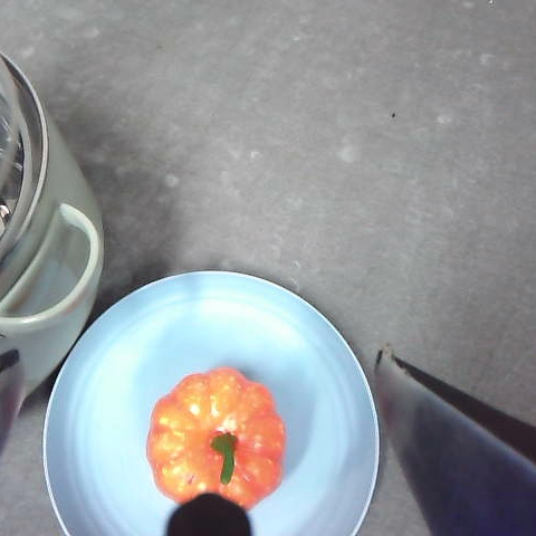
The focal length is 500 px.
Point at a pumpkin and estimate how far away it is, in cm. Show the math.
Pixel: (217, 439)
Edges: (150, 429), (285, 442)
Span in the image = √((285 − 150)² + (442 − 429)²) = 136 px
Real span ≈ 7.4 cm
Depth = focal length × real span / span in the image = 500 × 7.4 / 136 = 27.2 cm
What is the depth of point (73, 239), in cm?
27.5
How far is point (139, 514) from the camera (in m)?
0.306
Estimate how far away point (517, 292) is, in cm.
35.2
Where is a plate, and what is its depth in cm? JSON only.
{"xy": [115, 381], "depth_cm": 34.1}
